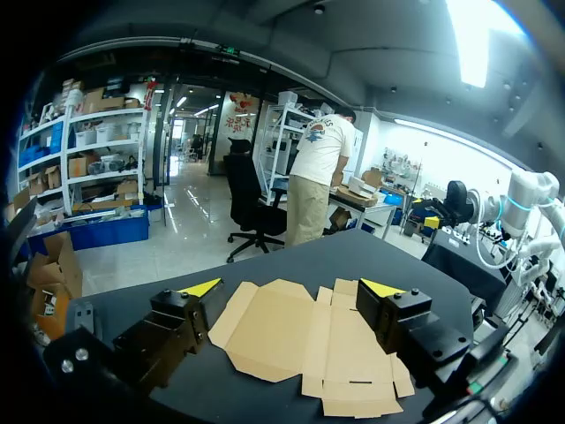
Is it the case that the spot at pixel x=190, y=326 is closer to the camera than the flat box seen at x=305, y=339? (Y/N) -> Y.
